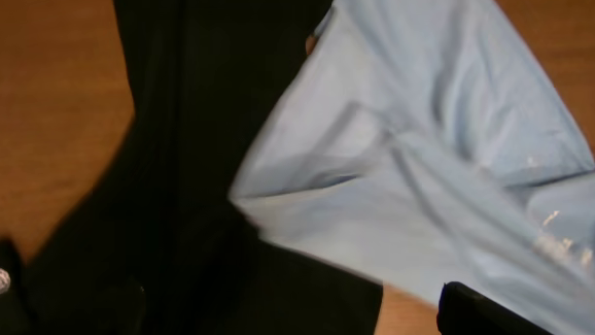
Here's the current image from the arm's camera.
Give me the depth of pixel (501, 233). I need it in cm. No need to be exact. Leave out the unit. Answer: 33
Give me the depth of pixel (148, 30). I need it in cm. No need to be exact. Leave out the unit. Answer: 29
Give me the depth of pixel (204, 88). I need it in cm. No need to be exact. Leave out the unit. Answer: 30
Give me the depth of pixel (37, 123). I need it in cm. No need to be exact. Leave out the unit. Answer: 29
